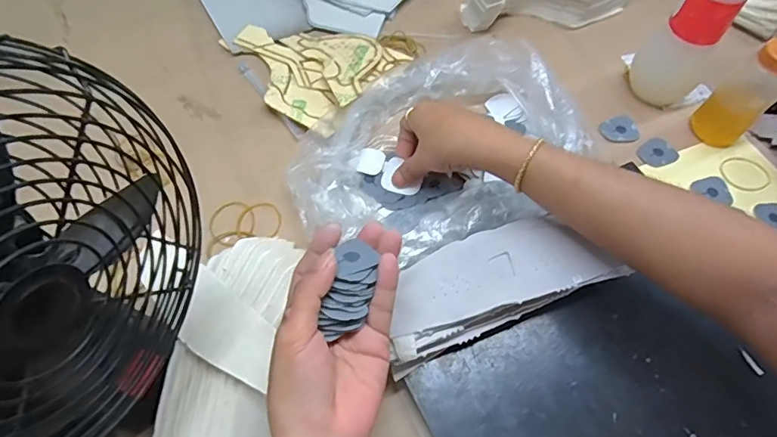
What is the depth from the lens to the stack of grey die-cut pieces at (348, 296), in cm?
32.2
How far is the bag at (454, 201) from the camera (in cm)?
48.0
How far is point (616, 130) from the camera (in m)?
0.541
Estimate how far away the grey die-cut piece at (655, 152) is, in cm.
52.9
